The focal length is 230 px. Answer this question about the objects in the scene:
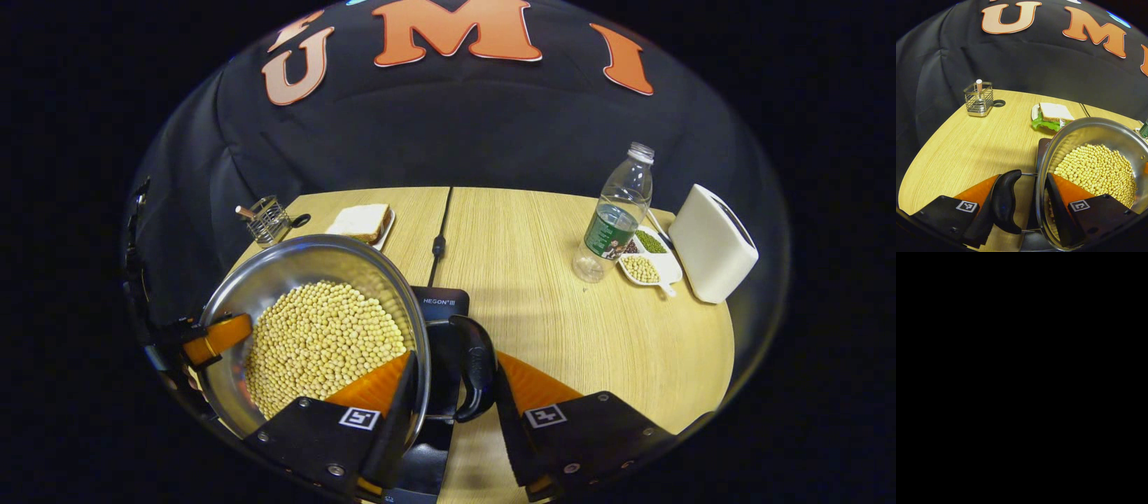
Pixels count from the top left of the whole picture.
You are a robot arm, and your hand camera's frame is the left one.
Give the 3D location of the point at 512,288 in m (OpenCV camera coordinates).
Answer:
(0.084, 0.048, 0.289)

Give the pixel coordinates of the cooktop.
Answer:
[441,307]

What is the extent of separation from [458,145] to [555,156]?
229 mm

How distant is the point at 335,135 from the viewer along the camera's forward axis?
41.7 centimetres

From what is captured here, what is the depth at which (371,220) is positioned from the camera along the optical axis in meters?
0.341

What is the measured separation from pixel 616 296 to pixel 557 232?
0.164 meters

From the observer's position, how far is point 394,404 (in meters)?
0.075

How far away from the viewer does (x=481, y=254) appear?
0.335 meters

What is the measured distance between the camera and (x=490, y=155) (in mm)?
462

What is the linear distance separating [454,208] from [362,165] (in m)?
0.289

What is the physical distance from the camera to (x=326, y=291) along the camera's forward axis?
0.215 metres

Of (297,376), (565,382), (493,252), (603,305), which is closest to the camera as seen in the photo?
(297,376)

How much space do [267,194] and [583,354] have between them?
0.919 metres

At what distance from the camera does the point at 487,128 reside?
40.7 centimetres

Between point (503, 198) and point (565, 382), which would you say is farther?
point (503, 198)

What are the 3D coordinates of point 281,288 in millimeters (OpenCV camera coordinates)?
(-197, 43, 206)

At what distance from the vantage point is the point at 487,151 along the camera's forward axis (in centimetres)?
45.6

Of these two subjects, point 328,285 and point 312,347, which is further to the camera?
point 328,285
